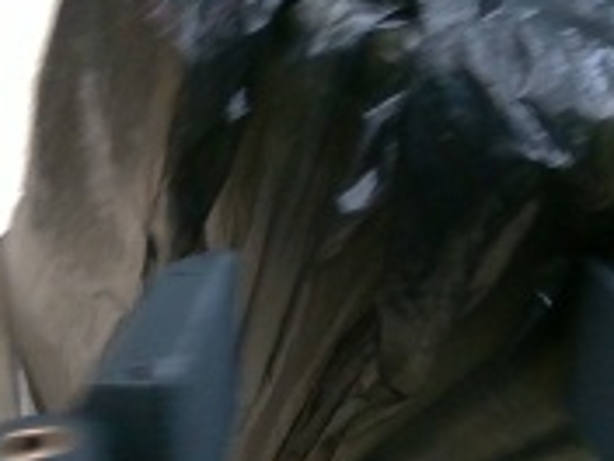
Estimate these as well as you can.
the point at x=497, y=417 further than 0.05 meters from cam
Return a boolean.
=> true
Which one is closer up, the point at x=22, y=116 or the point at x=256, y=420?
=> the point at x=256, y=420
Report the point-to-point distance between the point at x=497, y=417 and the point at x=218, y=99.
=> 0.061 meters
Does the camera see the point at x=462, y=141 from a shorter distance than the point at x=137, y=12? Return a boolean.
=> true
From the camera, how far is the point at x=218, y=99?
=> 0.102 meters
